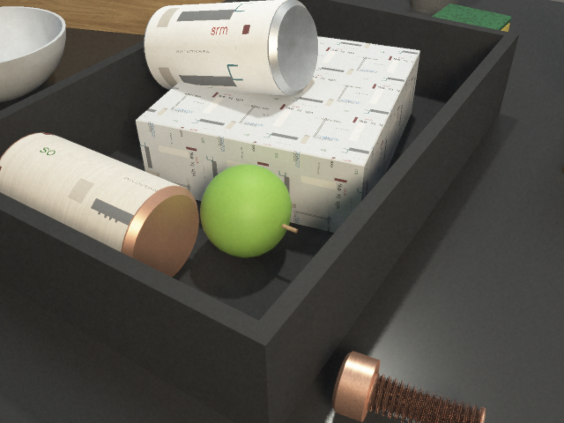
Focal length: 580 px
> Is distance camera to the bolt at pixel <385, 396> smaller than 10 cm? (yes/no)
no
> What is the direct line distance between the can at pixel <233, 46> and the spot at <314, 259>? In cm, please.
19.2 cm
> As seen in the photo, which lies farther from the camera: the spot at <314, 259> or the box at pixel <293, 132>?
the box at pixel <293, 132>
